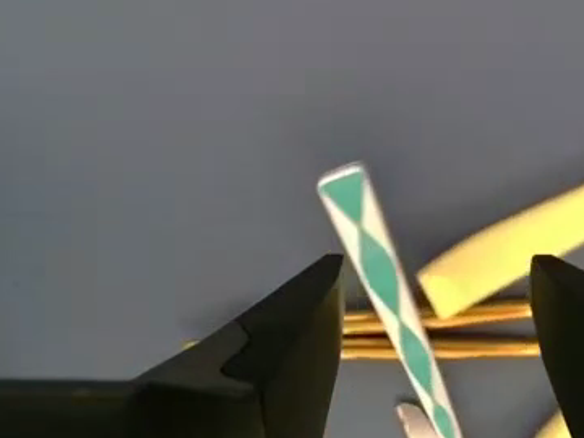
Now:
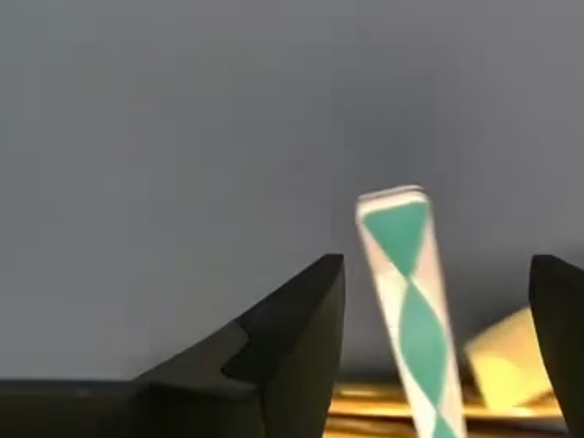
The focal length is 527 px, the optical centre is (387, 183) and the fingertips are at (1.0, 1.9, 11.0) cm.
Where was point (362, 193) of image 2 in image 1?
[323, 171]
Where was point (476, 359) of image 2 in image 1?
[425, 282]
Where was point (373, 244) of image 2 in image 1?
[331, 204]
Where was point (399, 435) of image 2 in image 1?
[380, 346]
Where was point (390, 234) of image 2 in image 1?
[341, 195]
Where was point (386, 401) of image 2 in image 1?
[367, 322]
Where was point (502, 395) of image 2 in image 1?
[448, 307]
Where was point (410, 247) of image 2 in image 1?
[357, 202]
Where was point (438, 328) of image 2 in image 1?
[389, 259]
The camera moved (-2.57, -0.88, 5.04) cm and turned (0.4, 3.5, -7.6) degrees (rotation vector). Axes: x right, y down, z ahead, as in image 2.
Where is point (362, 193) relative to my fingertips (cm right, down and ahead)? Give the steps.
Match in image 1: (323, 171)
Lens distortion: small
Without the rotation = (323, 171) rotated by (-0.4, -3.5, 7.6) degrees = (292, 164)
Disparity in x = 292 - 362 = -70 px
Pixels from centre = 292 - 387 = -95 px
Depth = (focal length · move right - pixels from centre · move ahead) / disparity = (527 · (-2.57) - (-95) · 5.04) / (-70) = (-1354.39 - (-478.8)) / (-70) = -875.59 / (-70) = 12.5 cm
Right of the camera = (x - centre x) · depth / focal length = (362 - 387) · 12.5 / 527 = -0.6 cm
Down from the camera = (y - centre y) · depth / focal length = (193 - 183) · 12.5 / 527 = 0.2 cm
Offset = (right, down, depth) - fingertips = (-0.6, 0.2, 12.5) - (1.0, 1.9, 11.0) = (-1.6, -1.7, 1.5) cm
Between the fingers? no
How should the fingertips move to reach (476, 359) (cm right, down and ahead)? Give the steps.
Match in image 1: (425, 282)
Lens distortion: small
Without the rotation = (425, 282) rotated by (-0.4, -3.5, 7.6) degrees = (379, 288)
Disparity in x = 379 - 476 = -97 px
Pixels from centre = 379 - 387 = -8 px
Depth = (focal length · move right - pixels from centre · move ahead) / disparity = (527 · (-2.57) - (-8) · 5.04) / (-97) = (-1354.39 - (-40.32)) / (-97) = -1314.07 / (-97) = 13.5 cm
Right of the camera = (x - centre x) · depth / focal length = (476 - 387) · 13.5 / 527 = 2.3 cm
Down from the camera = (y - centre y) · depth / focal length = (359 - 183) · 13.5 / 527 = 4.5 cm
Offset = (right, down, depth) - fingertips = (2.3, 4.5, 13.5) - (1.0, 1.9, 11.0) = (1.3, 2.6, 2.5) cm
Between the fingers? no
